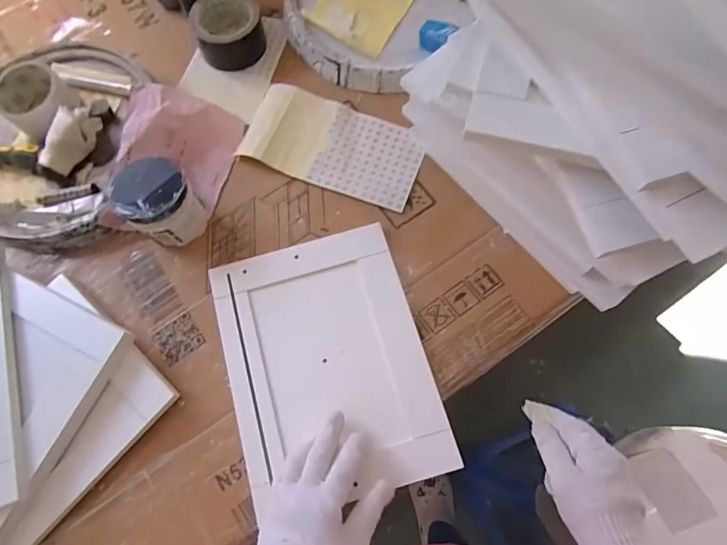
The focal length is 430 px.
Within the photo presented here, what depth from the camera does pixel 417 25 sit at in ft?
1.942

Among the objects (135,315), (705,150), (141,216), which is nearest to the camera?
(705,150)

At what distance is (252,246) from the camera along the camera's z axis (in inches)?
20.66

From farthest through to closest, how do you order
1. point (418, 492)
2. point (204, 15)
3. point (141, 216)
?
point (418, 492) > point (204, 15) > point (141, 216)

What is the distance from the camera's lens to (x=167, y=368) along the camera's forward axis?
0.482 meters

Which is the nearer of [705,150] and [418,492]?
[705,150]

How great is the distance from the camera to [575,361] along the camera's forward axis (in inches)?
47.22

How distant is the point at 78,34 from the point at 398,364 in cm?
65.1

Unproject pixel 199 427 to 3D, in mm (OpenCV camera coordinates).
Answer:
(-184, 173, 463)

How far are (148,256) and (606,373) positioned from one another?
3.814ft

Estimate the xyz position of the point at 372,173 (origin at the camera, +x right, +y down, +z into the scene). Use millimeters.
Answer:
(10, -127, 554)

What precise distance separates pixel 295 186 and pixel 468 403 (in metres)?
0.801

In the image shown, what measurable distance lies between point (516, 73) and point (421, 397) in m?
0.317

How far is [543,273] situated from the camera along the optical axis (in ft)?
1.686

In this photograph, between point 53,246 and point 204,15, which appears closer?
point 53,246

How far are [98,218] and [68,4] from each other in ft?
1.213

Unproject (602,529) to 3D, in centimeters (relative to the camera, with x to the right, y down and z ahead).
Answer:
(19.2, 20.8, 35.2)

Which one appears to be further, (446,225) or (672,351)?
(672,351)

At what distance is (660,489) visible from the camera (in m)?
0.587

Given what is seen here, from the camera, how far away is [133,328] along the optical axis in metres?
0.488

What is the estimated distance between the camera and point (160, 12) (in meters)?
0.615

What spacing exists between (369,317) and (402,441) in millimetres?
136

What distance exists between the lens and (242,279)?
0.499 meters
